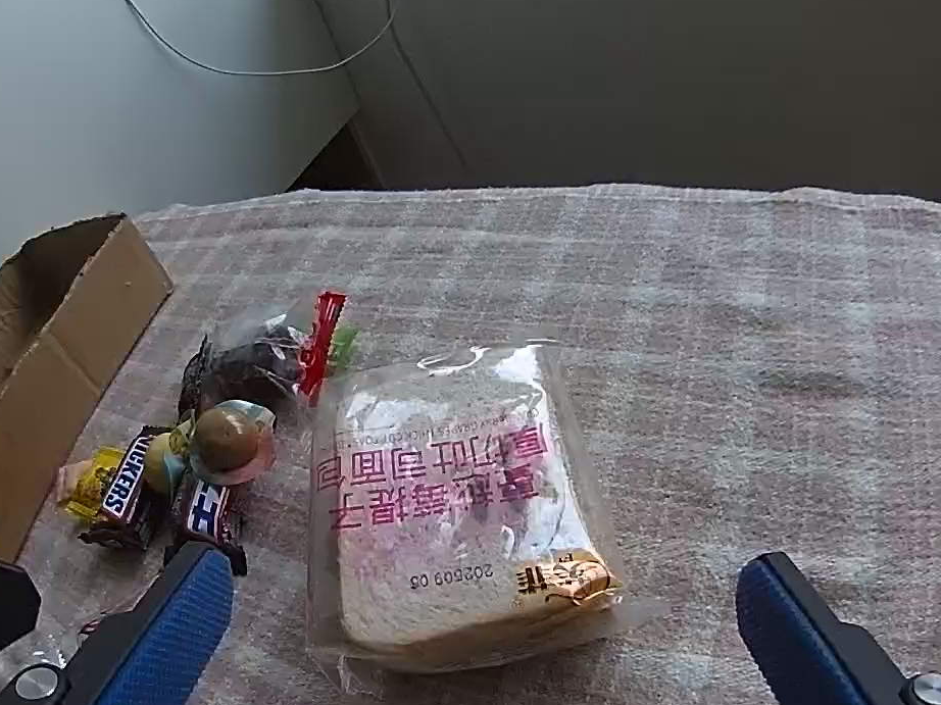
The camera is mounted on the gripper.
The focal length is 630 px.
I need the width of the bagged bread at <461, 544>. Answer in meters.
I'd put it at 0.090 meters.
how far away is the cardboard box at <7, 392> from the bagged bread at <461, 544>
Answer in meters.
It comes to 0.258 meters.
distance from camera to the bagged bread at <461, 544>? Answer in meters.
It's about 0.172 meters away.
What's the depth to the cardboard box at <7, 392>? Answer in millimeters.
Around 259 millimeters.
